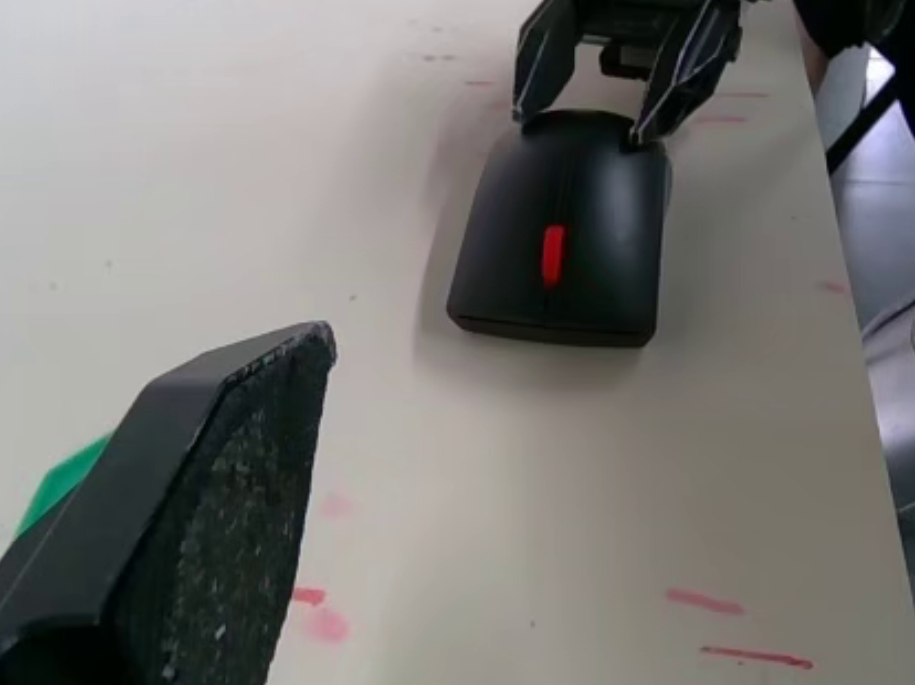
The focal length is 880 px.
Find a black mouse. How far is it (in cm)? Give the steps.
Location: (560, 253)
Endpoints: (472, 215), (661, 236)
Apparent size = sqrt((661 - 472)^2 + (236 - 215)^2) = 190 px
True size ≈ 5.8 cm
Depth = focal length * true size / apparent size = 880 * 5.8 / 190 = 26.9 cm
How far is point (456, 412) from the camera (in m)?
0.23
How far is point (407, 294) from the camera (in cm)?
26.2
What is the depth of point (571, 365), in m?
0.24
